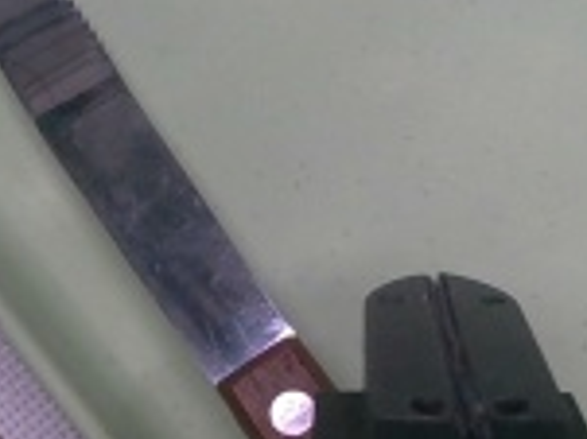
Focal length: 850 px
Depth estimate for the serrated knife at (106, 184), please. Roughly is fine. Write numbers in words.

One hundred thirty millimetres.

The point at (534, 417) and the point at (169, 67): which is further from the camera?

The point at (169, 67).

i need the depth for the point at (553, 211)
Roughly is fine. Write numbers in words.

One hundred twenty-four millimetres.

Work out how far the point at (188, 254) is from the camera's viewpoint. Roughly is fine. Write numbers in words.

One hundred twenty-four millimetres.

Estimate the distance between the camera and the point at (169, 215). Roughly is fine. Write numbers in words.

One hundred twenty-seven millimetres.

